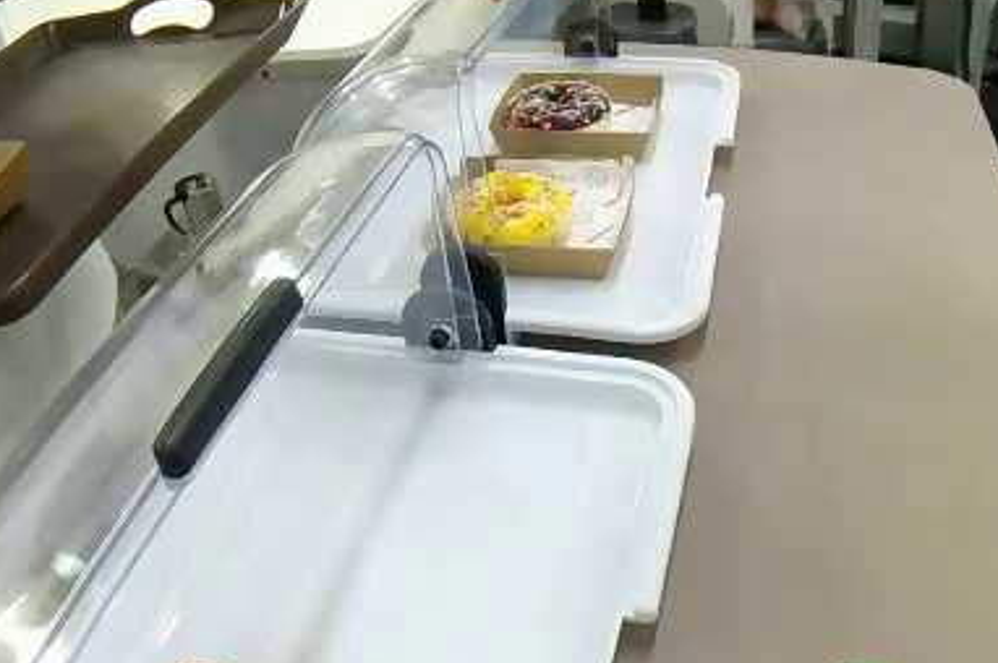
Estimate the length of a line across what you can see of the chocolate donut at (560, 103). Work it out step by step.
True size ≈ 8.8 cm
Opposite edges: (510, 104), (610, 104)
Apparent size = 610 − 510 = 100 px
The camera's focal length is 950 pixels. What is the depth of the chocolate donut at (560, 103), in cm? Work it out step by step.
Distance = focal length × true size / apparent size = 950 × 8.8 / 100 = 83.6 cm
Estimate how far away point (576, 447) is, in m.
0.541
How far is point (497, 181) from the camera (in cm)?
71.7
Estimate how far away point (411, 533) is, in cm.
51.0
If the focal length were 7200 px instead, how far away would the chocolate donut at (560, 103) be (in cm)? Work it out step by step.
Distance = focal length × true size / apparent size = 7200 × 8.8 / 100 = 633.6 cm
